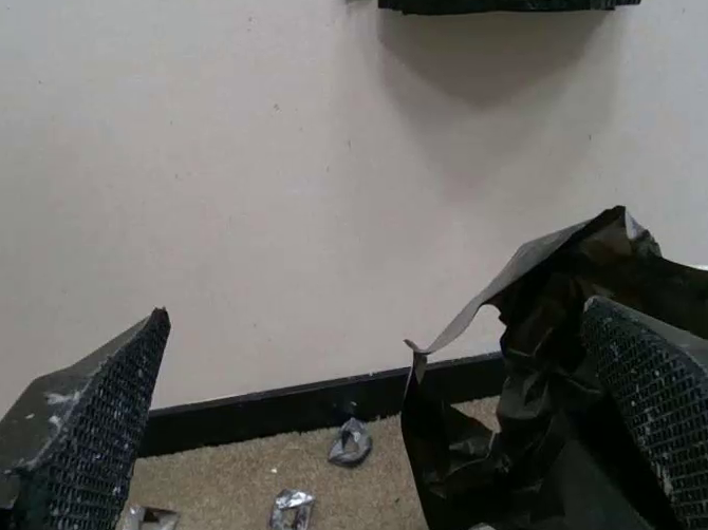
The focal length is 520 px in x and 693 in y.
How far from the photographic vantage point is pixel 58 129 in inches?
20.36

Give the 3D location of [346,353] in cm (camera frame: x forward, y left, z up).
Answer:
(67.3, 1.1, -8.7)

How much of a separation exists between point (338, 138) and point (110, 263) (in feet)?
0.92

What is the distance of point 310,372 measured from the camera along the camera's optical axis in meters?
0.67

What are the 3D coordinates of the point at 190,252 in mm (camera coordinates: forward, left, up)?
(590, 190, 10)

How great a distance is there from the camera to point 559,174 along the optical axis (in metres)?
0.62

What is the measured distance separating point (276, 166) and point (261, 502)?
30.2cm

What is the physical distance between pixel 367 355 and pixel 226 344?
0.596ft

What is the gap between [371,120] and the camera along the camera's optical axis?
57.0cm

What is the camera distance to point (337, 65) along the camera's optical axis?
54.4 centimetres

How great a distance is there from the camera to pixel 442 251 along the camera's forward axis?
0.64 meters

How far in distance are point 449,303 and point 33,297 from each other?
49.9 cm

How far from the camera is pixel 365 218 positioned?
60.9cm

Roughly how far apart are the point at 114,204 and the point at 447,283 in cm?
40.0

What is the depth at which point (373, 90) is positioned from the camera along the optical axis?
0.56 meters

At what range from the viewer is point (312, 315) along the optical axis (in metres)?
0.64

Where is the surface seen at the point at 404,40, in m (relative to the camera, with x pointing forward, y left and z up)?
(0.545, -0.052, 0.176)

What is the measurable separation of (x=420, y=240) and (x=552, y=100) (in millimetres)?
189
